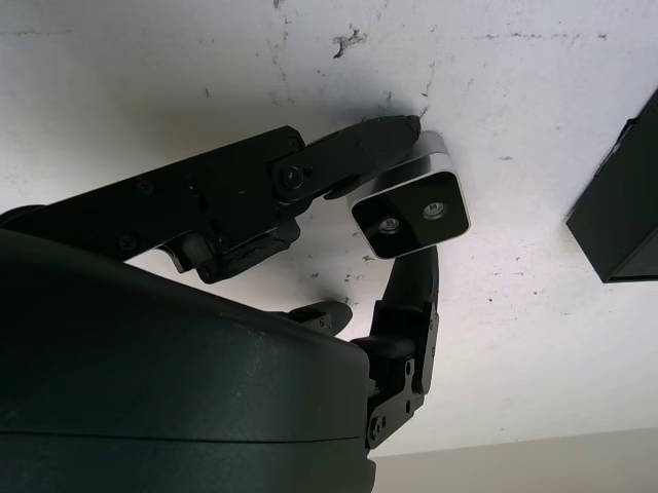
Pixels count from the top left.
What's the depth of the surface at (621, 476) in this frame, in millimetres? 584 mm.
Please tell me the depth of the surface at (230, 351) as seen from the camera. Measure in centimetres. 6.4 cm.
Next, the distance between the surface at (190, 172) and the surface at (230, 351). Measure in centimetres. 3.9 cm.
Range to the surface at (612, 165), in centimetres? 16.2 cm.
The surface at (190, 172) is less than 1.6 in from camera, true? No.
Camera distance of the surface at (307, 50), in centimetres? 12.3 cm.
